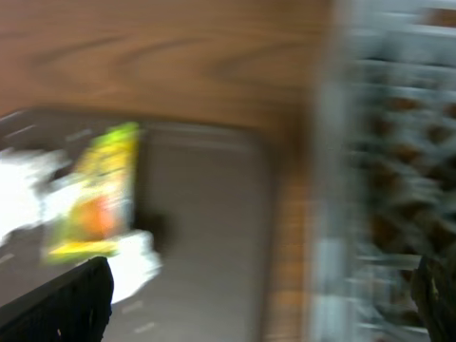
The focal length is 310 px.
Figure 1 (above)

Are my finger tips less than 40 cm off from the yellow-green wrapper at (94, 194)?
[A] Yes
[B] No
A
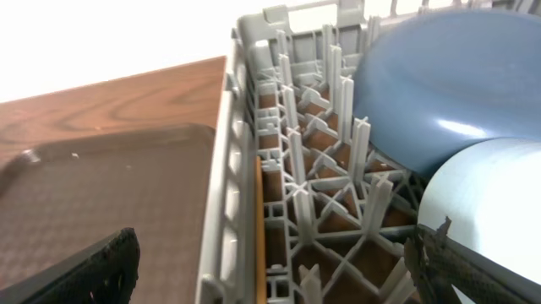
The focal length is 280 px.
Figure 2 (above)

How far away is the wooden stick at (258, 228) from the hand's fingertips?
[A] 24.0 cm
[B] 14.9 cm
B
